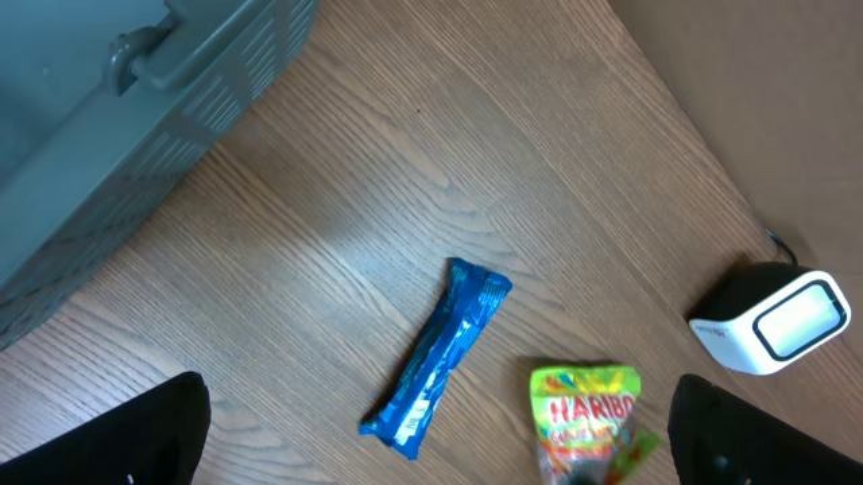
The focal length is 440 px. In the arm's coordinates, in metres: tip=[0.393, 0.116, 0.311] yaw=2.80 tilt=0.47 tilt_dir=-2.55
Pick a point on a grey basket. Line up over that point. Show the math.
Grey basket: at (95, 170)
Where the gripper would land: (329, 252)
Gap right in the picture ≈ -0.100 m
Gap up in the picture ≈ 0.054 m
Picture right, in the arm's axes = (cos(yaw), sin(yaw)) = (cos(2.80), sin(2.80)) = (-0.942, 0.335)
Picture up, in the arm's axes = (-sin(yaw), cos(yaw)) = (-0.335, -0.942)
Move = gap right · picture right + gap up · picture up = -0.100 · (-0.942, 0.335) + 0.054 · (-0.335, -0.942) = (0.076, -0.084) m
Goal = tip + move = (0.393, 0.116) + (0.076, -0.084) = (0.469, 0.032) m
Distance to move = √(0.076² + (-0.084)²) = 0.113 m
Lined up before moving (within 0.02 m)? 0.113 ≥ 0.02, so no
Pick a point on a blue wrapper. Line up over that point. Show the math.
Blue wrapper: at (478, 288)
Where the gripper would land: (329, 252)
Gap right in the picture ≈ 0.132 m
Gap up in the picture ≈ -0.034 m
Picture right, in the arm's axes = (cos(yaw), sin(yaw)) = (cos(2.80), sin(2.80)) = (-0.942, 0.335)
Picture up, in the arm's axes = (-sin(yaw), cos(yaw)) = (-0.335, -0.942)
Move = gap right · picture right + gap up · picture up = 0.132 · (-0.942, 0.335) + (-0.034) · (-0.335, -0.942) = (-0.113, 0.076) m
Goal = tip + move = (0.393, 0.116) + (-0.113, 0.076) = (0.280, 0.192) m
Distance to move = √((-0.113)² + 0.076²) = 0.136 m
Lined up before moving (within 0.02 m)? 0.136 ≥ 0.02, so no
